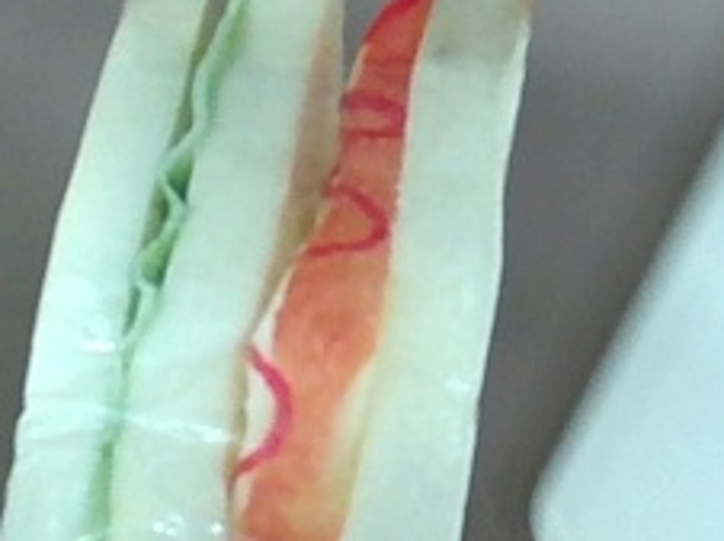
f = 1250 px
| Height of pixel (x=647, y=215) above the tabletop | 0 cm. |
